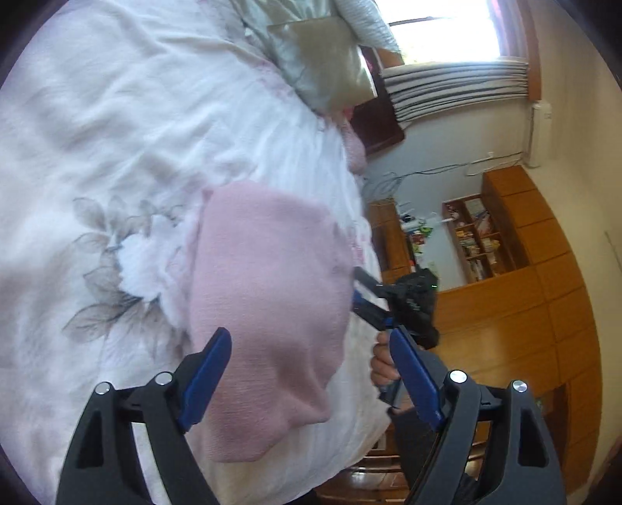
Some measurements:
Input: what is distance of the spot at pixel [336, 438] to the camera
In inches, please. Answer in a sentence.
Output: The depth of the spot at pixel [336, 438] is 13.4 in.
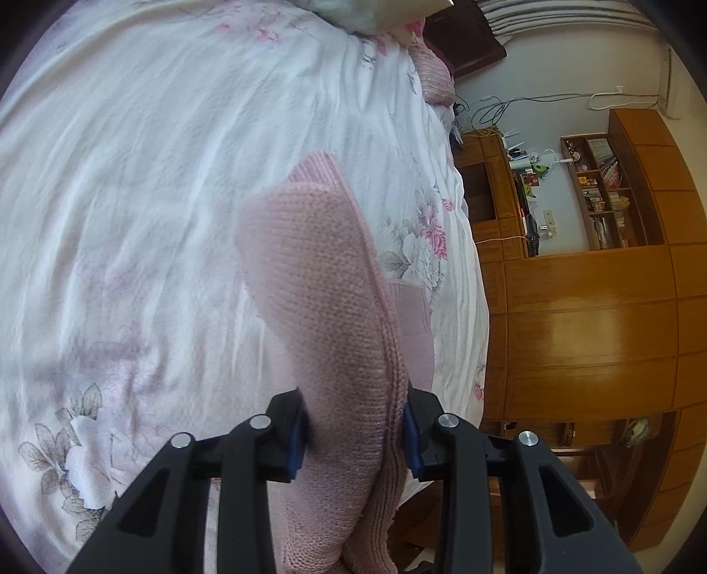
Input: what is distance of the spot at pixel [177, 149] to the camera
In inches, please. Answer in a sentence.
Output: The depth of the spot at pixel [177, 149] is 6.9 in.
